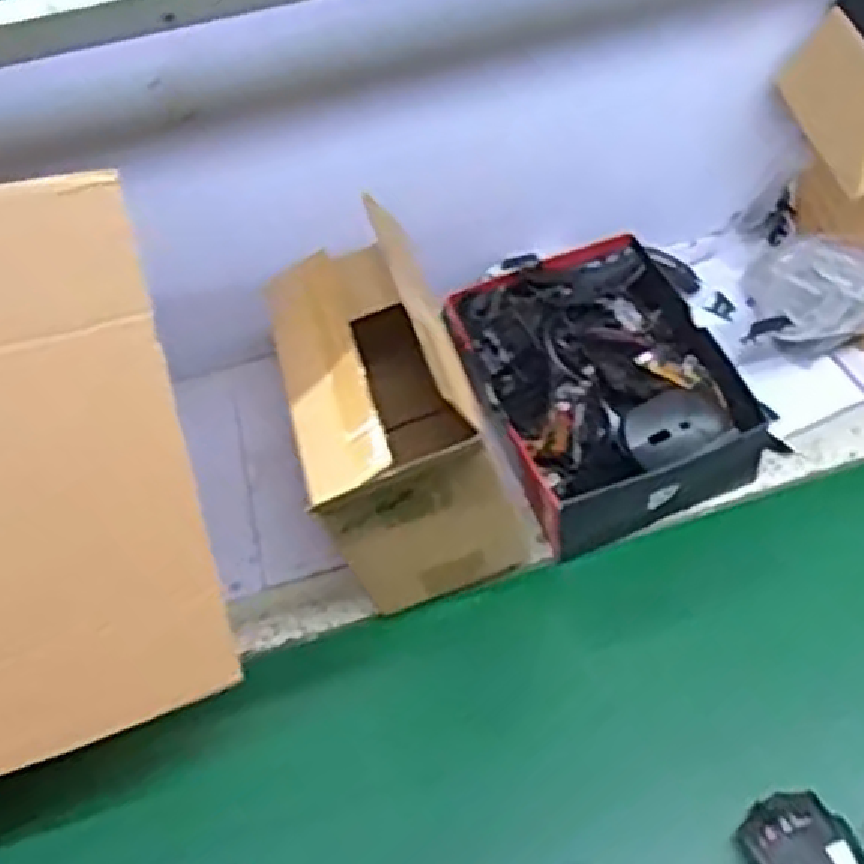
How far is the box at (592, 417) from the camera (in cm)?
88.2
